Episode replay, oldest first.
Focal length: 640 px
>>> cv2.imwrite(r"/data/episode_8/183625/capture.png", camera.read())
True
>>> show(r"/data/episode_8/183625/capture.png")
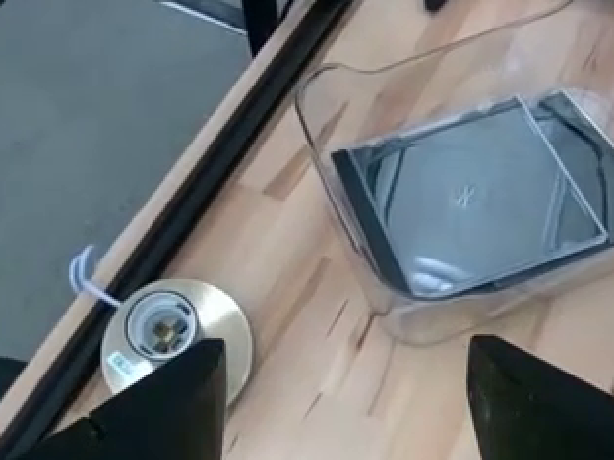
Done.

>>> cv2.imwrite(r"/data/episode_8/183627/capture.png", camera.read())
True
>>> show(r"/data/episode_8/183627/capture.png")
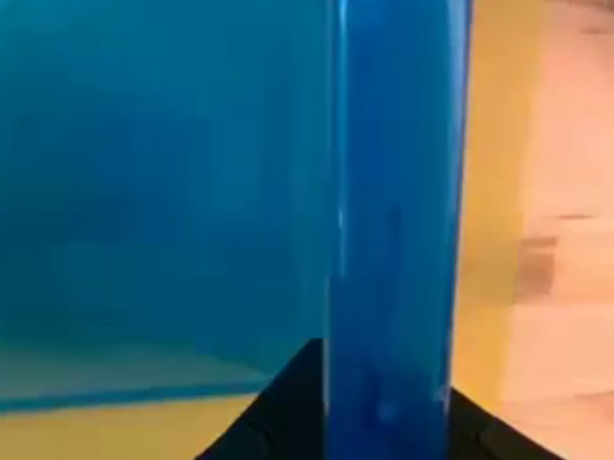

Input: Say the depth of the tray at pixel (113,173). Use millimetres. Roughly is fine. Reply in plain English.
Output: Approximately 190 mm.
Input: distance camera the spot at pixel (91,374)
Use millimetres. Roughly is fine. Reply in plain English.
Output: It's 193 mm away.
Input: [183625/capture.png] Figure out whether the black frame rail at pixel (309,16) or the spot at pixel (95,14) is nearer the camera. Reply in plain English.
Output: It's the black frame rail at pixel (309,16).
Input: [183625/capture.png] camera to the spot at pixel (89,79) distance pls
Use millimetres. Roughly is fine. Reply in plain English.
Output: Somewhere near 1745 mm.
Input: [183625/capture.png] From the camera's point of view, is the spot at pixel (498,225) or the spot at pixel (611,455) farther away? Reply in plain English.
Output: The spot at pixel (498,225) is the farther one.
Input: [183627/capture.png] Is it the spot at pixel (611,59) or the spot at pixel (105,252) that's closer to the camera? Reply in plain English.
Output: The spot at pixel (105,252) is closer.
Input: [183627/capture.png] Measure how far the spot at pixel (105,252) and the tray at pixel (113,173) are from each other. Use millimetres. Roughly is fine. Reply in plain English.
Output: Roughly 24 mm in a straight line.
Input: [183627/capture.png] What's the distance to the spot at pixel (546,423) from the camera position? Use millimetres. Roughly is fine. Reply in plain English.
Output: Somewhere near 290 mm.
